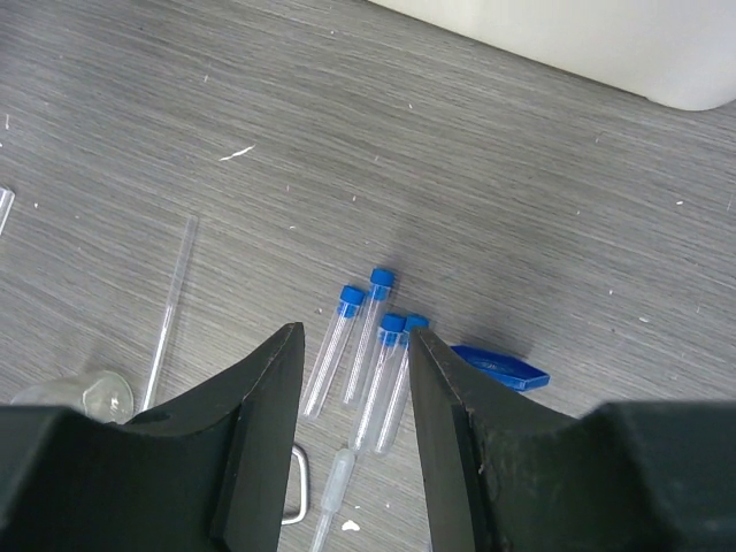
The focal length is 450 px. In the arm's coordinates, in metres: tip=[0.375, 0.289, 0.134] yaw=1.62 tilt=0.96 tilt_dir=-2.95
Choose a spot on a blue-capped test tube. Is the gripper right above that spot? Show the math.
Blue-capped test tube: pixel (351, 298)
Going straight down, the gripper lands at: (397, 326)
Gap right in the picture ≈ -0.027 m
Gap up in the picture ≈ 0.016 m
Picture right, in the arm's axes = (cos(yaw), sin(yaw)) = (cos(1.62), sin(1.62)) = (-0.049, 0.999)
Picture up, in the arm's axes = (-sin(yaw), cos(yaw)) = (-0.999, -0.049)
Move = gap right × picture right + gap up × picture up = -0.027 × (-0.049, 0.999) + 0.016 × (-0.999, -0.049) = (-0.015, -0.028) m
Goal = tip + move = (0.375, 0.289) + (-0.015, -0.028) = (0.360, 0.261) m
Distance to move = √((-0.015)² + (-0.028)²) = 0.032 m
Lined up (within 0.02 m)? 0.032 ≥ 0.02, so no
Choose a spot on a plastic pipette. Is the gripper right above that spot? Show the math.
Plastic pipette: pixel (343, 462)
Going straight down, the gripper lands at: (397, 326)
Gap right in the picture ≈ -0.035 m
Gap up in the picture ≈ -0.081 m
Picture right, in the arm's axes = (cos(yaw), sin(yaw)) = (cos(1.62), sin(1.62)) = (-0.049, 0.999)
Picture up, in the arm's axes = (-sin(yaw), cos(yaw)) = (-0.999, -0.049)
Move = gap right × picture right + gap up × picture up = -0.035 × (-0.049, 0.999) + (-0.081) × (-0.999, -0.049) = (0.083, -0.031) m
Goal = tip + move = (0.375, 0.289) + (0.083, -0.031) = (0.458, 0.258) m
Distance to move = √(0.083² + (-0.031)²) = 0.089 m
Lined up (within 0.02 m)? 0.089 ≥ 0.02, so no
